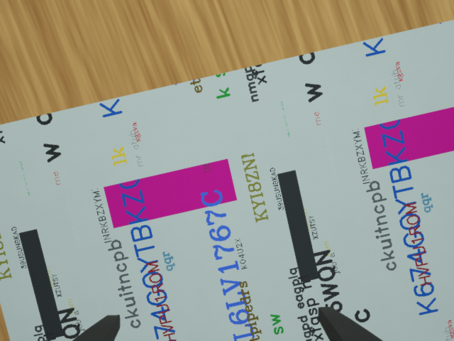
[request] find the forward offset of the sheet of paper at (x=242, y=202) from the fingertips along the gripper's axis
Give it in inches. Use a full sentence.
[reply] Looking down the gripper's axis, the fingertips are behind the sheet of paper at (x=242, y=202) by 2.5 in.
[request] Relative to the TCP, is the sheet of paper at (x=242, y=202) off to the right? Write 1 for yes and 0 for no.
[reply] 1
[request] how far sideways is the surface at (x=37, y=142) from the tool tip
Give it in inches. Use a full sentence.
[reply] The left/right displacement of the surface at (x=37, y=142) relative to the tool tip is 3.9 in left.
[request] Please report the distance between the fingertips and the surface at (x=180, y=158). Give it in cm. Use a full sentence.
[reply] The distance separating the surface at (x=180, y=158) from the fingertips is 9.1 cm.
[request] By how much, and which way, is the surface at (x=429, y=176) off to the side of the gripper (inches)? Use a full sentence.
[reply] For the fingers to line up with the surface at (x=429, y=176), the hand should shift 4.6 in right.
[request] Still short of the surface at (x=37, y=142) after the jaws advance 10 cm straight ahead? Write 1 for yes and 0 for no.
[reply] 0
